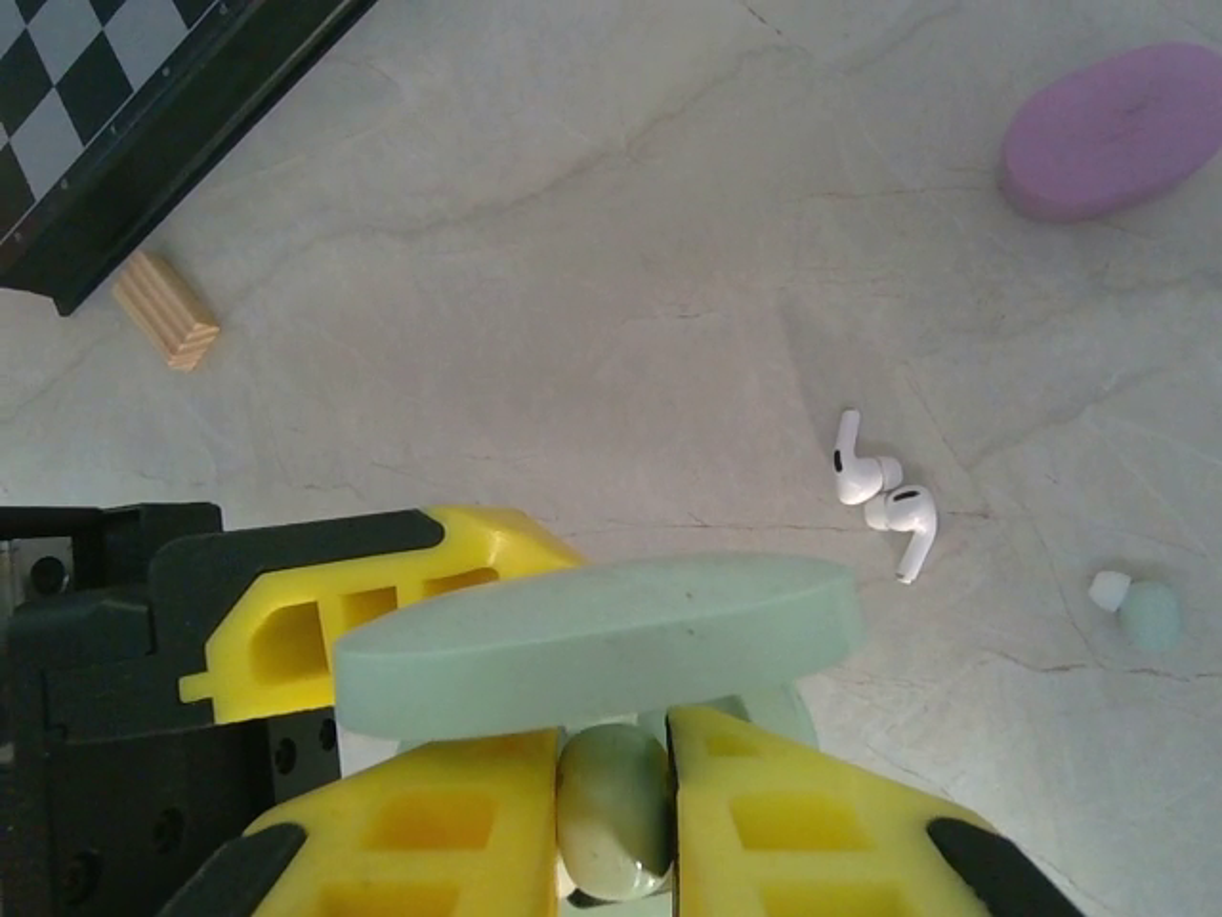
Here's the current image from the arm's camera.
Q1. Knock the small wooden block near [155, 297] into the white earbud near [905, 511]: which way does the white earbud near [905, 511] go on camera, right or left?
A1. right

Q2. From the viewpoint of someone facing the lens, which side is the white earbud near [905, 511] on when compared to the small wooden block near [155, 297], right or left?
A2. left

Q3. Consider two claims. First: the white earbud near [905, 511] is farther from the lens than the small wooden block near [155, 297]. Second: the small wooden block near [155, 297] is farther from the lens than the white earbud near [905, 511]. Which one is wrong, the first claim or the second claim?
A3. the first claim

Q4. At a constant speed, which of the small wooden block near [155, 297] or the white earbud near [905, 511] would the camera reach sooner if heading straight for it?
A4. the white earbud

